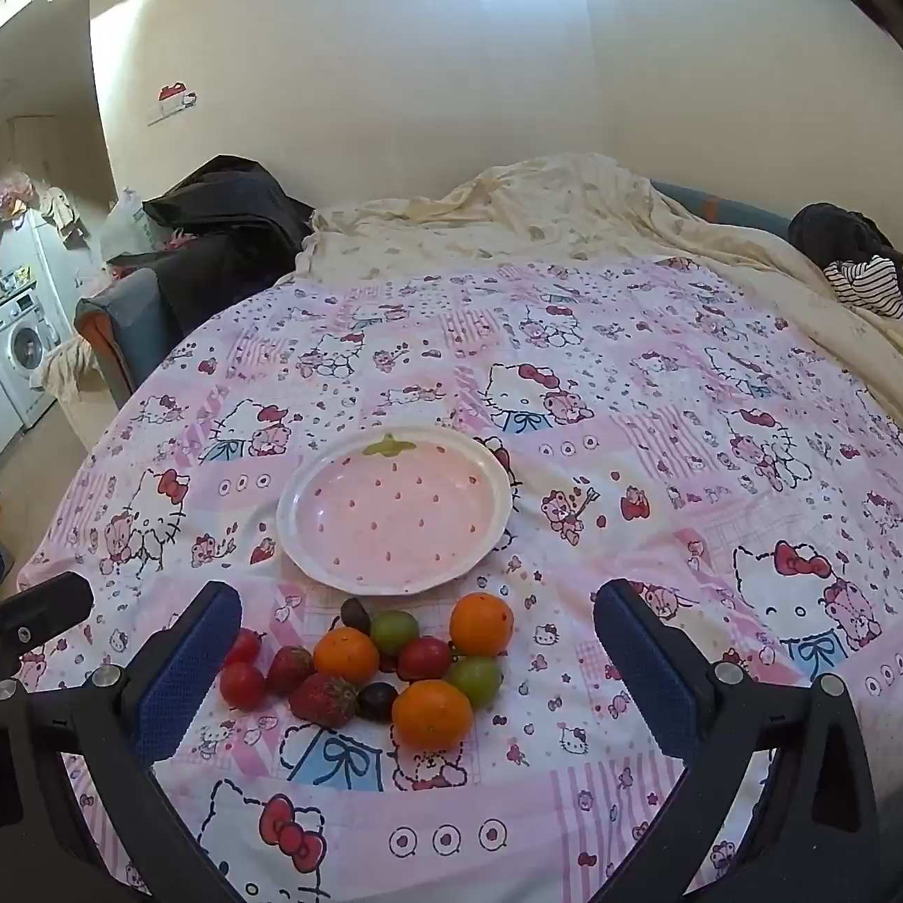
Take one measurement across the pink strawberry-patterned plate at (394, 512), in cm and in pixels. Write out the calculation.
Physical size ≈ 19.8 cm
Edges: (277, 513), (510, 507)
Apparent size = √((510 − 277)² + (513 − 507)²) = 233 px
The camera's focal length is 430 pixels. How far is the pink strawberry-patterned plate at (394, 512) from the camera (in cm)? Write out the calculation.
Depth = focal length × physical size / apparent size = 430 × 19.8 / 233 = 36.5 cm
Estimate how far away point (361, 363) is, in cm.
58.4
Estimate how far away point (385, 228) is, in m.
1.292
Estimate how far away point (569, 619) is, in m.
0.263
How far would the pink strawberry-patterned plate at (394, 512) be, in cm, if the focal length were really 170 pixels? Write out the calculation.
Depth = focal length × physical size / apparent size = 170 × 19.8 / 233 = 14.4 cm
